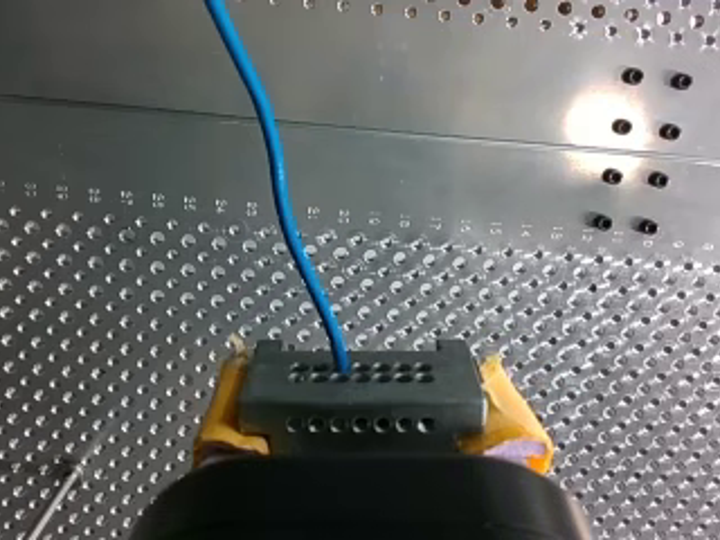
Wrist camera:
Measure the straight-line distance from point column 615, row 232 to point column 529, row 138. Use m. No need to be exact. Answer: About 0.09 metres apart.
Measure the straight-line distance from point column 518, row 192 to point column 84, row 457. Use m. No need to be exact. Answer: About 0.36 metres apart.
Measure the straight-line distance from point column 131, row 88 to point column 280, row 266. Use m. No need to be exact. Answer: About 0.14 metres apart.
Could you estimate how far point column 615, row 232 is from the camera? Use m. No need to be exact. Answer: 0.45 metres or so.
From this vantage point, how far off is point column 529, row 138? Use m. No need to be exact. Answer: Somewhere near 0.43 metres.
